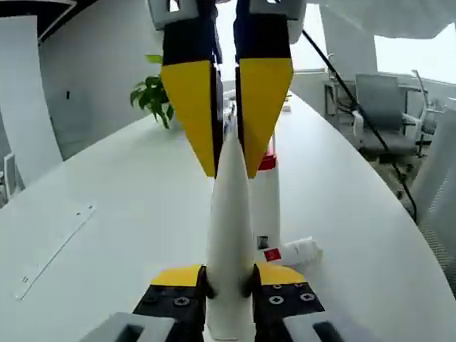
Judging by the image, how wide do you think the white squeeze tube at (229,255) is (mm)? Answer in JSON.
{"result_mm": 17}

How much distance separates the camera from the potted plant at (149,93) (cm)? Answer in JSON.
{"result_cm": 82.9}

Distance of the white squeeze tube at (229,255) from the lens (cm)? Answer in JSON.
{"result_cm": 8.3}

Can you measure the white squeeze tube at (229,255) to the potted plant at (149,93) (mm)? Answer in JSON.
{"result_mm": 892}

